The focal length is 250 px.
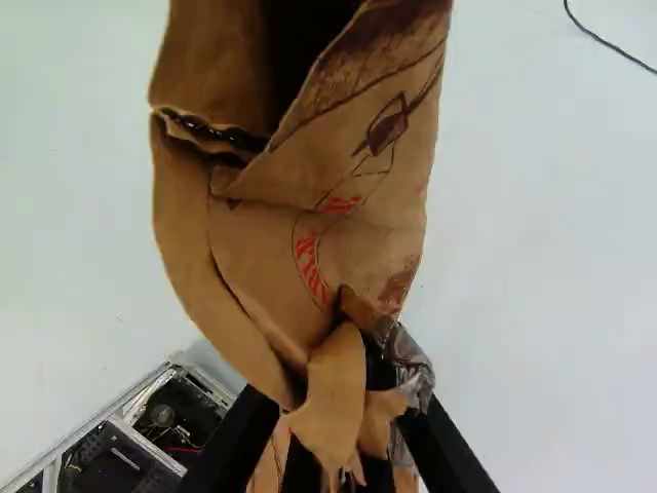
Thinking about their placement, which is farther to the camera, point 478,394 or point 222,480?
point 478,394

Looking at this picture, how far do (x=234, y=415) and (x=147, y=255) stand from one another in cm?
81.1

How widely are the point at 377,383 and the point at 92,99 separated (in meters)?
1.073

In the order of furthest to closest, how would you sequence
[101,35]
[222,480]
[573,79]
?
[573,79], [101,35], [222,480]

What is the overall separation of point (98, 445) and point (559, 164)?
140.1 cm

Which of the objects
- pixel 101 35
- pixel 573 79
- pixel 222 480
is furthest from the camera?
pixel 573 79

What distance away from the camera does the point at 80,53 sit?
689 mm

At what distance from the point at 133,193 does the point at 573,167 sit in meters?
1.441

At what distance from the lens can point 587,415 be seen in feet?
2.823

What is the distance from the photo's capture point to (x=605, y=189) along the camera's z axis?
856mm

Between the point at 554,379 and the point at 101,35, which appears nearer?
the point at 101,35

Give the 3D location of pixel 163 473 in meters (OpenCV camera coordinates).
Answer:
(-0.278, 0.350, 0.386)

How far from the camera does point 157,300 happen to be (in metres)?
0.722

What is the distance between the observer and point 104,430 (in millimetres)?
385

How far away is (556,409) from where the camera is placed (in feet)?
2.778

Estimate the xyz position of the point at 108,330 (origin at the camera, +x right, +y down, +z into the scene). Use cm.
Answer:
(-66.6, 21.3, 70.8)

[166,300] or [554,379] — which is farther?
[554,379]

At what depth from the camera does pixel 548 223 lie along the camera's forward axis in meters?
0.835

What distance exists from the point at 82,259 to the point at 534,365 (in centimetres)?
147.7

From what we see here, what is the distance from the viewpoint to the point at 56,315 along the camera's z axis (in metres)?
0.694

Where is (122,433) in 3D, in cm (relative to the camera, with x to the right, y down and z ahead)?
(-34.7, 28.7, 38.9)

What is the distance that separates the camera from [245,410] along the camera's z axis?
0.099 metres

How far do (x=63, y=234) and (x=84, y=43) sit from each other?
0.574 meters
